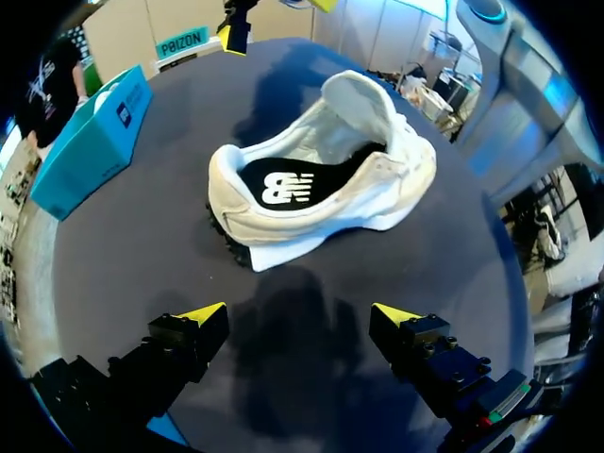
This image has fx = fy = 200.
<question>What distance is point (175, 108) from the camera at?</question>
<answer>roughly 0.337 m</answer>
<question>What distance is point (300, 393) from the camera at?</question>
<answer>roughly 0.156 m</answer>
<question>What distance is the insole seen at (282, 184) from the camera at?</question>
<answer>roughly 0.169 m</answer>
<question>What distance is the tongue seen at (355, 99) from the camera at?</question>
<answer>roughly 0.123 m</answer>
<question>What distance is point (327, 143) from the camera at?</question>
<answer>roughly 0.188 m</answer>
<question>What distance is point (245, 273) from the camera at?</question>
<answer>roughly 0.205 m</answer>
